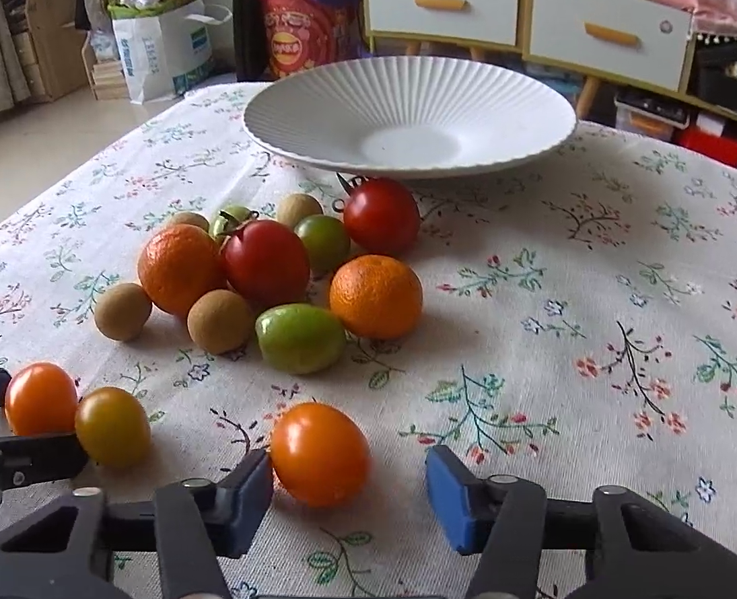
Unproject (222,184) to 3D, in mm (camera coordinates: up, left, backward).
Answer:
(74, 92, -304)

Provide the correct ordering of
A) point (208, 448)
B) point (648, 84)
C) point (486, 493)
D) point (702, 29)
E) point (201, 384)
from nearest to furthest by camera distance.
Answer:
point (486, 493) < point (208, 448) < point (201, 384) < point (702, 29) < point (648, 84)

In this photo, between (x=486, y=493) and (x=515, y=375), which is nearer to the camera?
(x=486, y=493)

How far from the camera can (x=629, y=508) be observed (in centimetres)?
7.6

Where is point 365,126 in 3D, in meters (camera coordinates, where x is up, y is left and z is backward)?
(0.120, 0.001, -0.333)

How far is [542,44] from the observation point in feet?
3.143

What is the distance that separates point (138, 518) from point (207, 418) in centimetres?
9.4

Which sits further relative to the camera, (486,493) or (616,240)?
(616,240)

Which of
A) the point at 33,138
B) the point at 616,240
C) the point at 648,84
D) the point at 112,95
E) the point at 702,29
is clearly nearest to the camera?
the point at 616,240

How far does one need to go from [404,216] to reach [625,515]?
172 millimetres

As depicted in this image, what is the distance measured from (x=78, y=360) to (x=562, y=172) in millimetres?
292

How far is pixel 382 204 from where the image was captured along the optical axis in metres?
0.226

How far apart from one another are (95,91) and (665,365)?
76.21 inches

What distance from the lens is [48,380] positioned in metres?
0.162

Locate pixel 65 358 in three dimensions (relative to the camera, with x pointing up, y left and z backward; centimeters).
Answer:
(-2.5, 13.9, -20.0)

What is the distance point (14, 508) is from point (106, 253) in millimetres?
160

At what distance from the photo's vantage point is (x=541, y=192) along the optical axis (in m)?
0.277

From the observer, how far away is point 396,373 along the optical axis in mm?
187

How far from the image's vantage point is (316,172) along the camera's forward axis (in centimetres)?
30.3

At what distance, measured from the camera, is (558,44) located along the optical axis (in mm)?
945

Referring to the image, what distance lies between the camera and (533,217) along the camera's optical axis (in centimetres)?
25.8

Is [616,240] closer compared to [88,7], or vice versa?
[616,240]

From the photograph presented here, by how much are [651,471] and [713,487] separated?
0.094 feet
